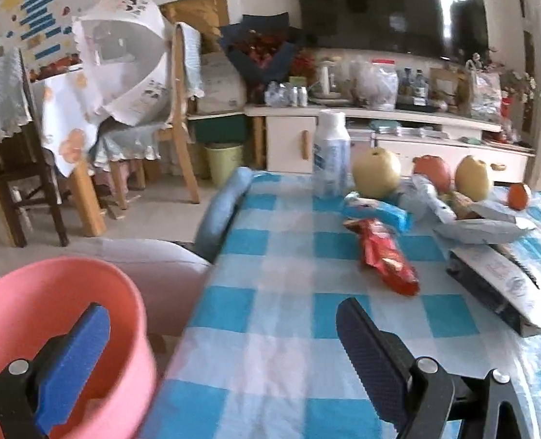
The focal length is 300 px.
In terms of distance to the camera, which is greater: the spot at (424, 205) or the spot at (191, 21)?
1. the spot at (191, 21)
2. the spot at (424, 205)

1

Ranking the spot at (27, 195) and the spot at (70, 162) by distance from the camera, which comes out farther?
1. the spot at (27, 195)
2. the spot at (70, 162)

1

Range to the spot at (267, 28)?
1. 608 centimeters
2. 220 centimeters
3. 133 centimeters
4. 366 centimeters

3

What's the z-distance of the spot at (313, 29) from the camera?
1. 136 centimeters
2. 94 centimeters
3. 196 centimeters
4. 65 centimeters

1

